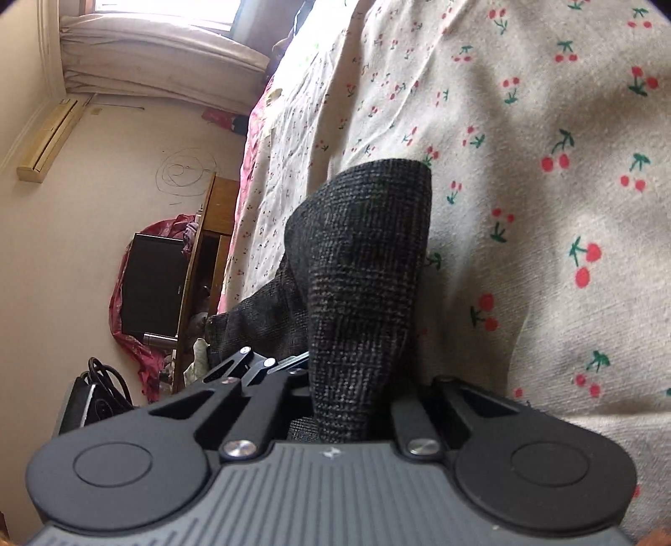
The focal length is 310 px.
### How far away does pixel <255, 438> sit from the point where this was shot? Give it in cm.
6.1 centimeters

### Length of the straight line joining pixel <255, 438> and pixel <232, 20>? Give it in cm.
262.8 centimeters

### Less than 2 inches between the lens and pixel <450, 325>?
no

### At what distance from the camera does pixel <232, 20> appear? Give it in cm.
163.3 centimeters

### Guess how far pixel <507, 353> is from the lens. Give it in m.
0.087 meters

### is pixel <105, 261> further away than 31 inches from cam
yes

